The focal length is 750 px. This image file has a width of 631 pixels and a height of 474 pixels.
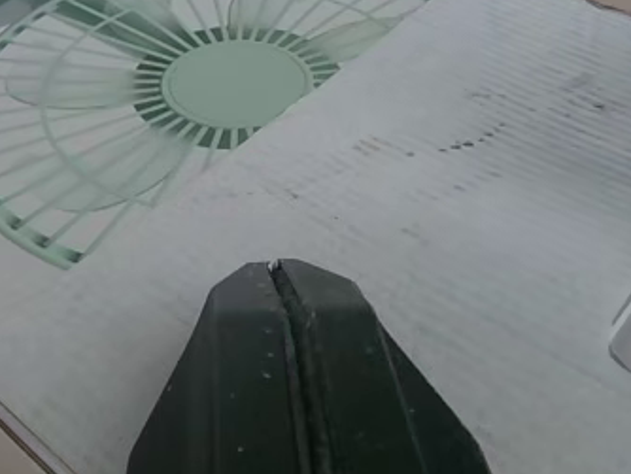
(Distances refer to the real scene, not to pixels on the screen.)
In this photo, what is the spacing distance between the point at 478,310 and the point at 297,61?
72mm

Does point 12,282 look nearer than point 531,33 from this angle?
Yes

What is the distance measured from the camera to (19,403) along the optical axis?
0.302ft

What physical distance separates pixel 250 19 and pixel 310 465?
0.127 metres

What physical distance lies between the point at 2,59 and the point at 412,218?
9.5 centimetres

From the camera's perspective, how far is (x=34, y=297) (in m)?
0.105

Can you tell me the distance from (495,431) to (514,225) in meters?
0.038

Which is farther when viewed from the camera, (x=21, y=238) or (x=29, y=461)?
(x=21, y=238)

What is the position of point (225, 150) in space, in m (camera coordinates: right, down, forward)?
(-0.017, -0.016, 0.135)

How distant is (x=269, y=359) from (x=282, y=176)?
5.8 cm

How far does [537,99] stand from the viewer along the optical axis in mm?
148

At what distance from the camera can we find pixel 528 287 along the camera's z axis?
0.369 feet

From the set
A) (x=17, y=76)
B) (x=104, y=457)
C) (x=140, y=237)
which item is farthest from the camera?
(x=17, y=76)

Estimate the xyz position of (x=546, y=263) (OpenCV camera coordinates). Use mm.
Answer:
(35, 4, 116)

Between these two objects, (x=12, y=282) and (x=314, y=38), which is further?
(x=314, y=38)

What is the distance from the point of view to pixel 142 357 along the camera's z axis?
97 millimetres

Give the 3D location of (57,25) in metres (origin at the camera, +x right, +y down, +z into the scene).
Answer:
(-0.059, -0.048, 0.164)

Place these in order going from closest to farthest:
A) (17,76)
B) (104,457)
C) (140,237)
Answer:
1. (104,457)
2. (140,237)
3. (17,76)

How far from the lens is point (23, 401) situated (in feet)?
0.302

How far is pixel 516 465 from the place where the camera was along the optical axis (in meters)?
0.093

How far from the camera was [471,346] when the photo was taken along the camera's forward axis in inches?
4.13

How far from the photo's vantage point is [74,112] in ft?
0.458

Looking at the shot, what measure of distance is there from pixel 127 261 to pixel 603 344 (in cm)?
6.9
